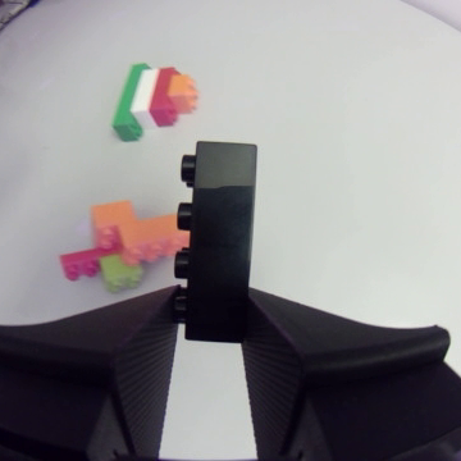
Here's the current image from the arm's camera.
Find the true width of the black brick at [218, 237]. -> 0.022 meters
